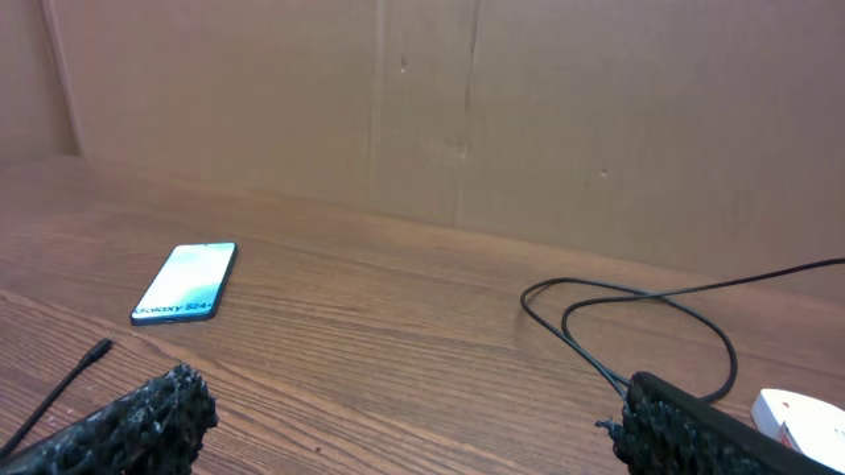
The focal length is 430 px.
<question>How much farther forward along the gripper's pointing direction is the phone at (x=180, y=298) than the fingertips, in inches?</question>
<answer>approx. 11.6 in</answer>
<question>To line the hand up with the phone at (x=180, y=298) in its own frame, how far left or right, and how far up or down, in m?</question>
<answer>left by 0.245 m / down by 0.168 m</answer>
